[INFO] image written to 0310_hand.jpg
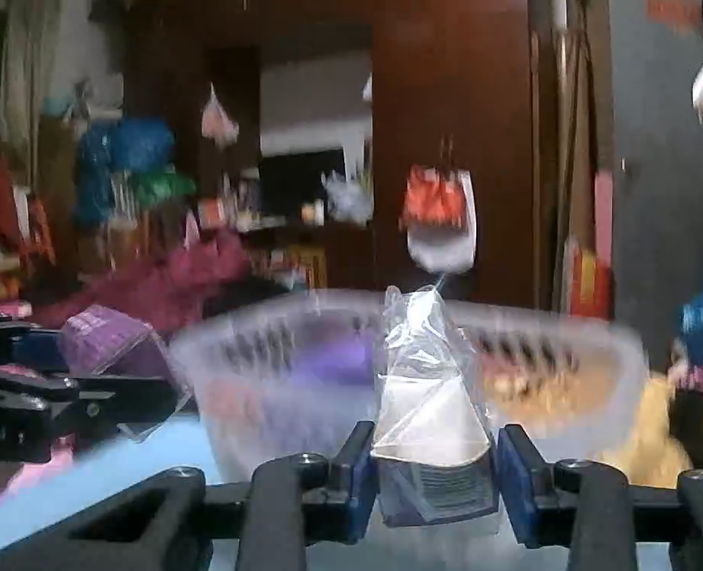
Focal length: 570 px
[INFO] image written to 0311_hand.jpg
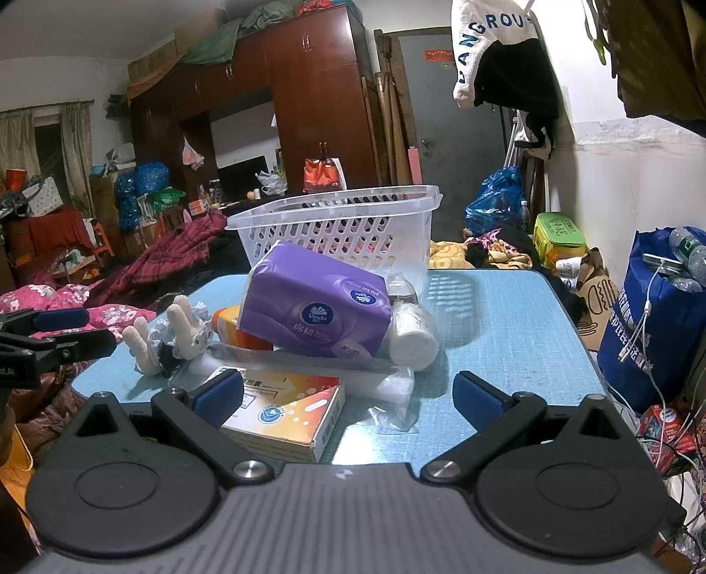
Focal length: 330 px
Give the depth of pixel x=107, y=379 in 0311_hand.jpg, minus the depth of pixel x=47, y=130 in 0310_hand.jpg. -3.05 m.
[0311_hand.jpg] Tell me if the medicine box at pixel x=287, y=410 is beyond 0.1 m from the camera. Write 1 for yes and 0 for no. 1
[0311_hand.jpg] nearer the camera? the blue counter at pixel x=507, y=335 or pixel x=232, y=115 The blue counter at pixel x=507, y=335.
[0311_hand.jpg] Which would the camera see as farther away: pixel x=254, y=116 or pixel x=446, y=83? Pixel x=254, y=116.
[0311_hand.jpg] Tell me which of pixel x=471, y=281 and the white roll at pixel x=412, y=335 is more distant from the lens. Pixel x=471, y=281.
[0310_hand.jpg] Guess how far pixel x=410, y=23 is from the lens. 2.50 m.
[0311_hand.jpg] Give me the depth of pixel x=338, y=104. 2.29 m.
